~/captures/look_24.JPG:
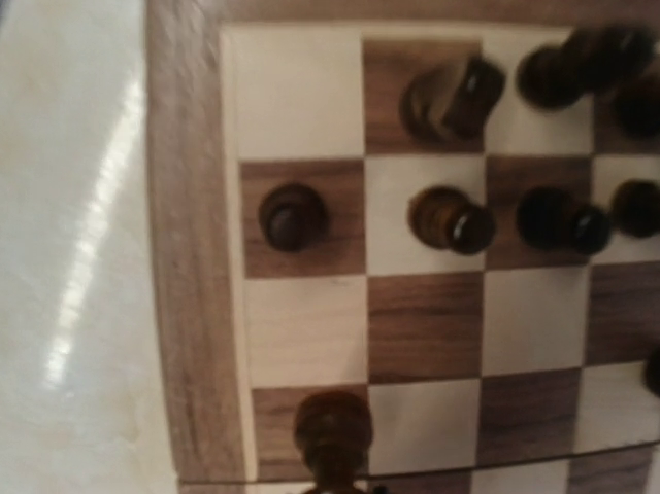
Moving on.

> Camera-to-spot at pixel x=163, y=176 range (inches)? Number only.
4.9
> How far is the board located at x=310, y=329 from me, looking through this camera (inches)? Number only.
5.2
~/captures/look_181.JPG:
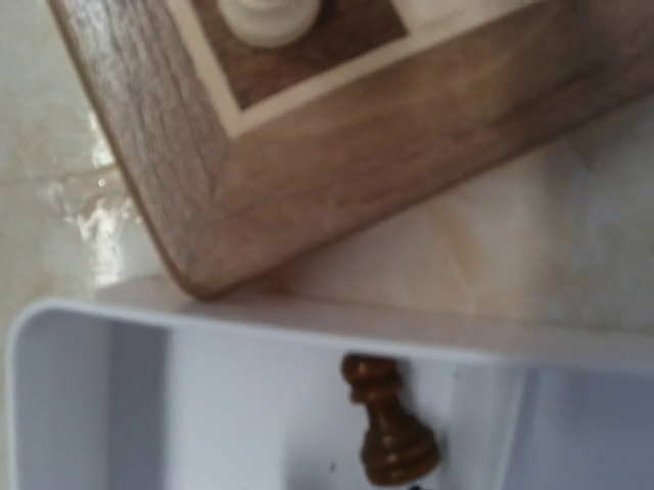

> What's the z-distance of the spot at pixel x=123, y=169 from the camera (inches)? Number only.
3.3
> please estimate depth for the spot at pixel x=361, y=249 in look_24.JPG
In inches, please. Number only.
5.1
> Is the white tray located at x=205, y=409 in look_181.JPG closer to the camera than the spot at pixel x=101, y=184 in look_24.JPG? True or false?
true
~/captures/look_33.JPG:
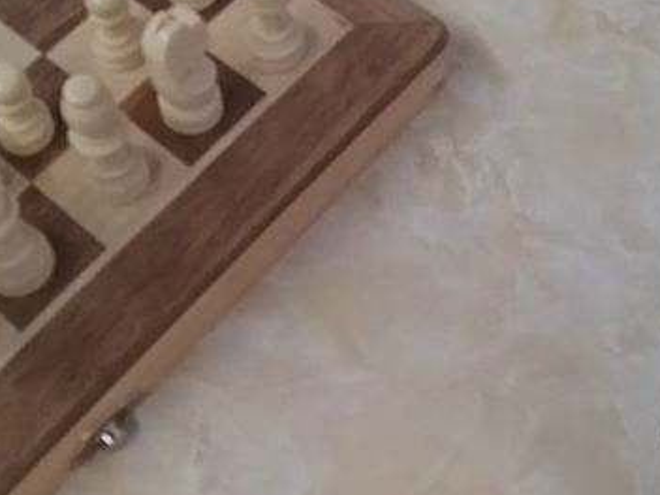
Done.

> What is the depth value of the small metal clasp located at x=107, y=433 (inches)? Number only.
9.4
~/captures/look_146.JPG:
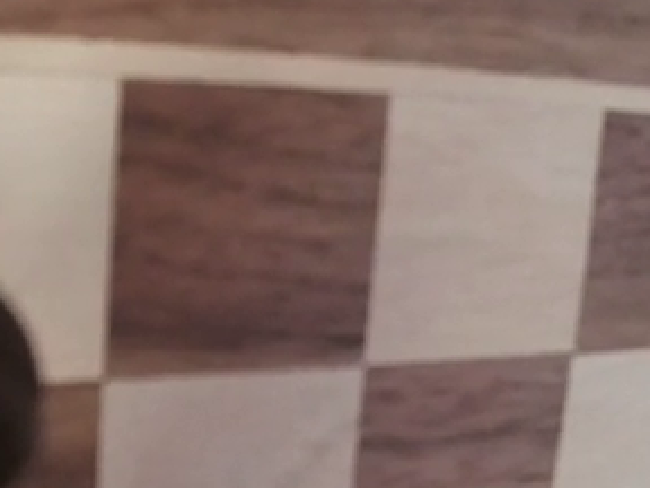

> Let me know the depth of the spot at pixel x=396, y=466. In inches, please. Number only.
5.2
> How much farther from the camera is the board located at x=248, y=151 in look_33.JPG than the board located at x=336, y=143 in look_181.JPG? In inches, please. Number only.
6.7
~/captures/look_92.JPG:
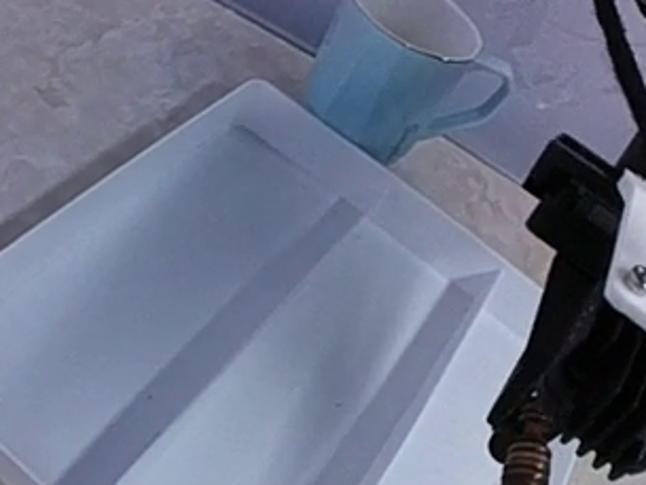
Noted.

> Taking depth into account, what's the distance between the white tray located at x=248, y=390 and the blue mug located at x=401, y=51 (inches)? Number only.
7.4
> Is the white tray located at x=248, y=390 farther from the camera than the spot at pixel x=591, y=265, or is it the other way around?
white tray located at x=248, y=390
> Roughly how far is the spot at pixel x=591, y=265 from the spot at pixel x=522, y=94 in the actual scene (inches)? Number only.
15.6
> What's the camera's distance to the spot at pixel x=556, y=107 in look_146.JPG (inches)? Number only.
5.3
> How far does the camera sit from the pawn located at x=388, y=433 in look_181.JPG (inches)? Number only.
3.9
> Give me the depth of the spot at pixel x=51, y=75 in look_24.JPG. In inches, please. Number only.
5.7
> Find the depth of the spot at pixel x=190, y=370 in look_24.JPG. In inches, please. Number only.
5.2
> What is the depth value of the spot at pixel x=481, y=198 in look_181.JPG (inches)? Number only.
4.3
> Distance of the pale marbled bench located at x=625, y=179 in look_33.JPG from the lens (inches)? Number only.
10.9
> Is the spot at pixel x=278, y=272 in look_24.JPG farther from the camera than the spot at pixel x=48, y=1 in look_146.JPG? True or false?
true
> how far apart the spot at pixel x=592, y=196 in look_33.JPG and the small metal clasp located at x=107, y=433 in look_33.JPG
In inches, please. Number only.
5.9
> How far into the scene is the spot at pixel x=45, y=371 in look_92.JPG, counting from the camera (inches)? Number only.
12.0
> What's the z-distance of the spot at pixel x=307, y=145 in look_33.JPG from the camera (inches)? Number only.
10.0
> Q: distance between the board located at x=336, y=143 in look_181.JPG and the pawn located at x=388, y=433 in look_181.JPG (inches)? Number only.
2.3
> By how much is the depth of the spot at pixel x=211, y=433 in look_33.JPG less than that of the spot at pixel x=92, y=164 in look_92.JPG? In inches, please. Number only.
5.9
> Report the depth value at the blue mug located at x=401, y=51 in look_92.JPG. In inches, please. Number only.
15.0
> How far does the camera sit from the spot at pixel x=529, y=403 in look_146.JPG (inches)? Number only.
5.5
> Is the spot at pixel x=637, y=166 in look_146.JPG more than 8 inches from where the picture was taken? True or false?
false
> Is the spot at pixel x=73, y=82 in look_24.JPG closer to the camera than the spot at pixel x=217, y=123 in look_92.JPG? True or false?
true
